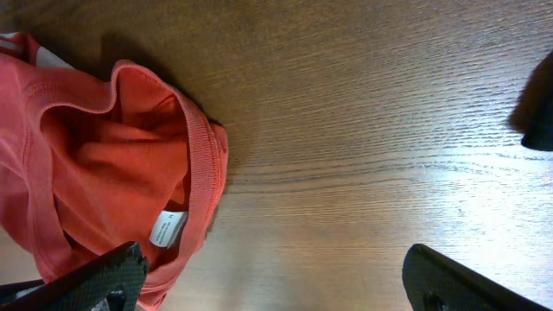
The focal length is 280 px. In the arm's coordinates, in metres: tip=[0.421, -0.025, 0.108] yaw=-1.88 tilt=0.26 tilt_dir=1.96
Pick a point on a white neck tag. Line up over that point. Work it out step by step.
White neck tag: pixel (169, 223)
Spot straight below the gripper: (310, 111)
Gap right in the picture ≈ -0.086 m
Gap up in the picture ≈ -0.065 m
Picture right, in the arm's axes = (cos(yaw), sin(yaw)) = (cos(-1.88), sin(-1.88)) = (-0.304, -0.953)
Picture up, in the arm's axes = (-sin(yaw), cos(yaw)) = (0.953, -0.304)
Move = gap right × picture right + gap up × picture up = -0.086 × (-0.304, -0.953) + (-0.065) × (0.953, -0.304) = (-0.036, 0.102) m
Target = tip + move = (0.421, -0.025) + (-0.036, 0.102) = (0.385, 0.077) m
Length of the move = √((-0.036)² + 0.102²) = 0.108 m
Lined up to begin with (within 0.02 m)? 0.108 ≥ 0.02, so no
